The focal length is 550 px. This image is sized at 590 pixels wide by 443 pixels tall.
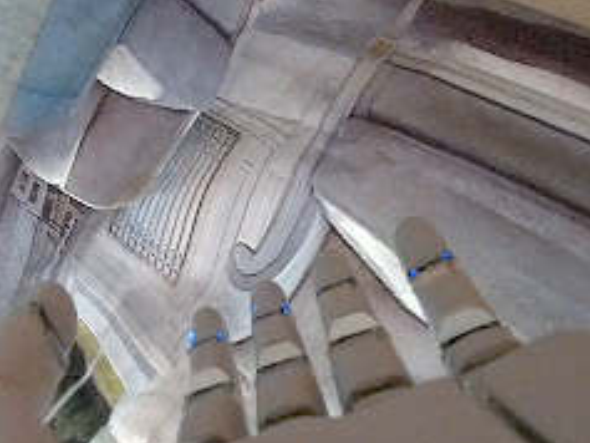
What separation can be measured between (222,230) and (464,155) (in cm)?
25.6

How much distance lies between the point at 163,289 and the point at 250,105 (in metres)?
0.225

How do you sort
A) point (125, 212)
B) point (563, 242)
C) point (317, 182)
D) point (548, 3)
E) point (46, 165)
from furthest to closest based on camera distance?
point (46, 165)
point (125, 212)
point (317, 182)
point (548, 3)
point (563, 242)

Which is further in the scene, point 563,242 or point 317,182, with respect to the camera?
point 317,182

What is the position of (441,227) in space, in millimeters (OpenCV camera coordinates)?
(113, 7, 486)

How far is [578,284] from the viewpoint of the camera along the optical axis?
423 millimetres

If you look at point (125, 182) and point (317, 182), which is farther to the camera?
point (125, 182)

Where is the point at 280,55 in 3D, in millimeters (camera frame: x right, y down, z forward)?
(-23, -166, 637)

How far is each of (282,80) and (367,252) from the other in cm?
20.7

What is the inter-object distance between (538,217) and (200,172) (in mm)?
353

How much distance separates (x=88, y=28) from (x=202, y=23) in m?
0.237

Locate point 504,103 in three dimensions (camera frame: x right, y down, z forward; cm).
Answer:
(15.7, -8.3, 49.1)

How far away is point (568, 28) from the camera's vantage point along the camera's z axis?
495mm

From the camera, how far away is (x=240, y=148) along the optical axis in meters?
0.624

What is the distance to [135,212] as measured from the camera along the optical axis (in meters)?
0.699

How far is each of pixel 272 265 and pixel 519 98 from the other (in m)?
0.251

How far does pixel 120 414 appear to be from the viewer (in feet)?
1.983

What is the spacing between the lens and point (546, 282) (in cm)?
43.4

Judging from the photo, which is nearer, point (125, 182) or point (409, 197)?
point (409, 197)

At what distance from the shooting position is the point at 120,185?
29.24 inches

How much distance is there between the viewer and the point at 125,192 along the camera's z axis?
72.6cm

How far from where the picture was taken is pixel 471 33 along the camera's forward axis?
527mm

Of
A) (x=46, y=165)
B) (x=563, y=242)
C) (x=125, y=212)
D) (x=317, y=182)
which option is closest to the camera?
(x=563, y=242)
